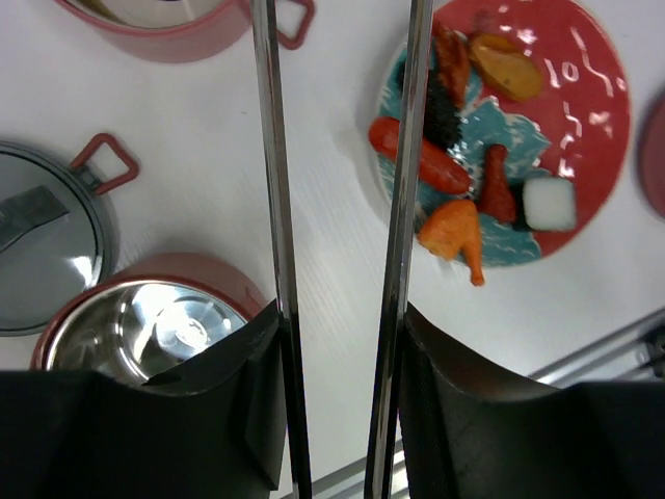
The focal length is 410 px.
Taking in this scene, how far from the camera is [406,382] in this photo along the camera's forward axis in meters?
0.11

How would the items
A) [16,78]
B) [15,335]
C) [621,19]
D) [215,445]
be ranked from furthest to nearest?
[621,19]
[15,335]
[16,78]
[215,445]

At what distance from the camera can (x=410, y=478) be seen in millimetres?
103

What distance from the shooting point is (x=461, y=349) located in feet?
0.30

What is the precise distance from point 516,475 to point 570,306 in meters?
0.39

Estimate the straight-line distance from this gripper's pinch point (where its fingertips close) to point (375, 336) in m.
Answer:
0.22

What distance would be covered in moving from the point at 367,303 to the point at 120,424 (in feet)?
1.03

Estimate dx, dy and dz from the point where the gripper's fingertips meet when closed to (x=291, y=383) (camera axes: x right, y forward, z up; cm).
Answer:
(-1.5, -2.9, -2.0)

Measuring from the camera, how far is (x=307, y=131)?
0.32 metres

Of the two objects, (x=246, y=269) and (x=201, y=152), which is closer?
(x=201, y=152)

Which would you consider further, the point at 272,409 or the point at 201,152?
the point at 201,152

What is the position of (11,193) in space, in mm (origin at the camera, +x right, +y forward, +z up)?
(-229, 282, 40)

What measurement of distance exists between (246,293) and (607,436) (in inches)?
9.51

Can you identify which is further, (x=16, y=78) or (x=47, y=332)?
(x=16, y=78)

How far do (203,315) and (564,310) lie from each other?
0.33 m

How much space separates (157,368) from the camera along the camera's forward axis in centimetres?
33.5

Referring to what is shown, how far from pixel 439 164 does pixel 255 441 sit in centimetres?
25.3

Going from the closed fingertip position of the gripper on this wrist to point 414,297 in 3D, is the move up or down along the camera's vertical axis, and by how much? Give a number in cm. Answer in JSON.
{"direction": "down", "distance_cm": 2.3}

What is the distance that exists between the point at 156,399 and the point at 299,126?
29.3 cm

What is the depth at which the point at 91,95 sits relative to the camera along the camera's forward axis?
0.951 ft

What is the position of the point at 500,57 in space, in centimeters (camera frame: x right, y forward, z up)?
(12.1, 29.9, 14.3)

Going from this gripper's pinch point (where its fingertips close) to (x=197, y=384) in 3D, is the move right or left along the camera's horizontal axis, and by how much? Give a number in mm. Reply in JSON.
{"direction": "left", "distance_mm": 25}

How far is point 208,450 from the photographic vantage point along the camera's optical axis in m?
0.06

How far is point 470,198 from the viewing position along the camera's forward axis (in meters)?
0.33

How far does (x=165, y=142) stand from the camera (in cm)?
30.3

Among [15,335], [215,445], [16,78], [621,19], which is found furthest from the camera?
[621,19]

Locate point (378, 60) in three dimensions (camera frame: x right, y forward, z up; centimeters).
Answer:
(3.2, 31.3, 14.7)
